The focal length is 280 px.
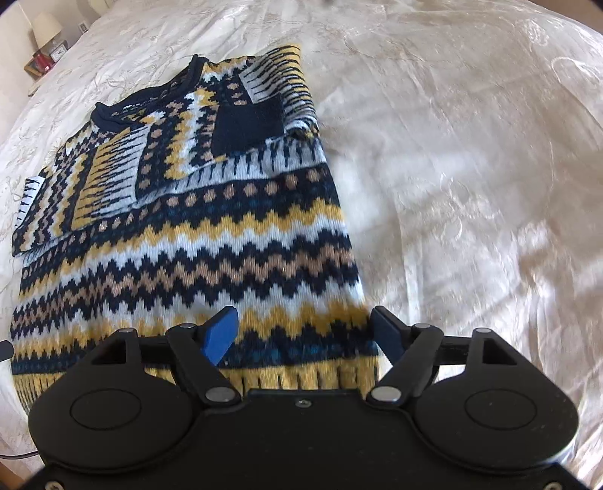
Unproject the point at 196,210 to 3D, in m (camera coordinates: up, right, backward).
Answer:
(0.029, -0.086, -0.210)

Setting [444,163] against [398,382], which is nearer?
[398,382]

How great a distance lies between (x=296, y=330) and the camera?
158 millimetres

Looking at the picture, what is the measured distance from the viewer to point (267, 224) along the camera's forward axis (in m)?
0.198

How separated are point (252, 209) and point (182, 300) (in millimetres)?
84

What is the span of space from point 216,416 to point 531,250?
0.666 feet

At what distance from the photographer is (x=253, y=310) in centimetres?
16.6

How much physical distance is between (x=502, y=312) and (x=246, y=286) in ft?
0.547

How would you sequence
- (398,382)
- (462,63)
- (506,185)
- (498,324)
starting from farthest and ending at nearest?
(462,63) > (506,185) > (498,324) > (398,382)

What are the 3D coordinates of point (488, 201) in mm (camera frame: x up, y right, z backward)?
(34, 136, -175)

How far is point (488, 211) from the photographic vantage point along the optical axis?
0.564 ft

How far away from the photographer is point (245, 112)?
0.242 metres

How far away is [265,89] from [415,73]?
15.7 centimetres

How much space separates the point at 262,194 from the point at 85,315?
0.187 m

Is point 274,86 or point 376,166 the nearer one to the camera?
point 376,166

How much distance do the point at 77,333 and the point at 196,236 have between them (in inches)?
5.60

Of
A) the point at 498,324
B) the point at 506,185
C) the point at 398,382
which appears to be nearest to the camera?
the point at 398,382

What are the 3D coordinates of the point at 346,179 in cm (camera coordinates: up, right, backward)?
(5.1, 3.1, -20.7)

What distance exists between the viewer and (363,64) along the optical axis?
0.837 ft

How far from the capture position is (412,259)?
169 mm

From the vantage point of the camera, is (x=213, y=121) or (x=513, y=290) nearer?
(x=513, y=290)

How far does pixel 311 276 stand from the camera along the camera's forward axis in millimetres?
172

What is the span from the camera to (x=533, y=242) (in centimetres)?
14.8
